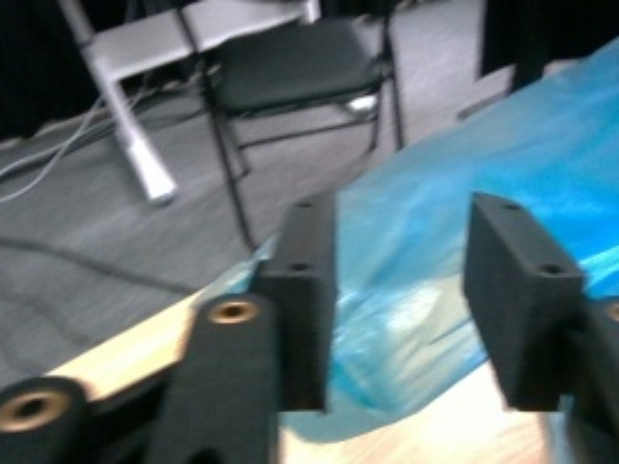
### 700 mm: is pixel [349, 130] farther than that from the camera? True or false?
true

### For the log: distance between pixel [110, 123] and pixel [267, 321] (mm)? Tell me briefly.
The distance of pixel [110, 123] from pixel [267, 321] is about 1989 mm.

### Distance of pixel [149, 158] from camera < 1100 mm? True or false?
false

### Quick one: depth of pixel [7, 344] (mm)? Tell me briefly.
Pixel [7, 344] appears at a camera distance of 1252 mm.

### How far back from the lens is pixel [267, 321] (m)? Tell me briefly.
Pixel [267, 321] has a depth from the camera of 0.070 m.

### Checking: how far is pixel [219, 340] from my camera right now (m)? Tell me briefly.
The depth of pixel [219, 340] is 0.068 m.

